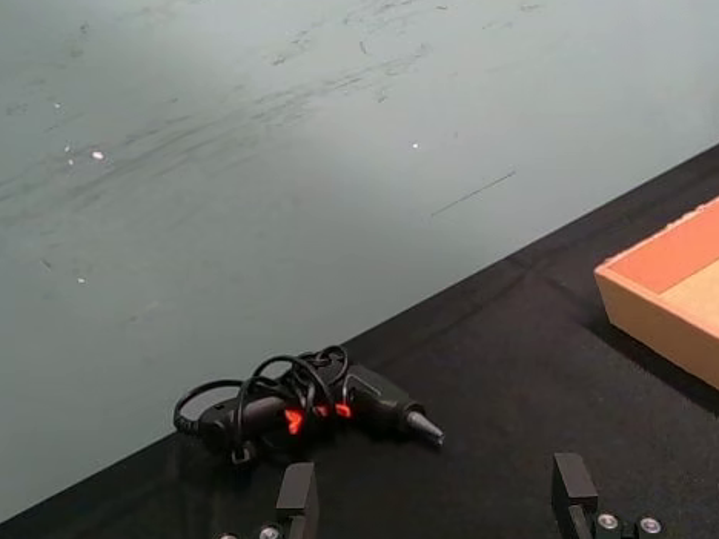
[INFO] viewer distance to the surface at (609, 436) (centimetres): 28.5
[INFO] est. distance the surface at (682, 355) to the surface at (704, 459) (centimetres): 5.9
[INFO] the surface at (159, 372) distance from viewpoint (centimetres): 73.7
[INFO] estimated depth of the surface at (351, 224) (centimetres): 72.7
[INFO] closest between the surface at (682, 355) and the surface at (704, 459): surface at (704, 459)
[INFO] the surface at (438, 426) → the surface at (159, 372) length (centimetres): 48.3
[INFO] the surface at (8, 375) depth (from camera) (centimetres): 70.0
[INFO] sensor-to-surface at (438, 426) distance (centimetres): 34.3
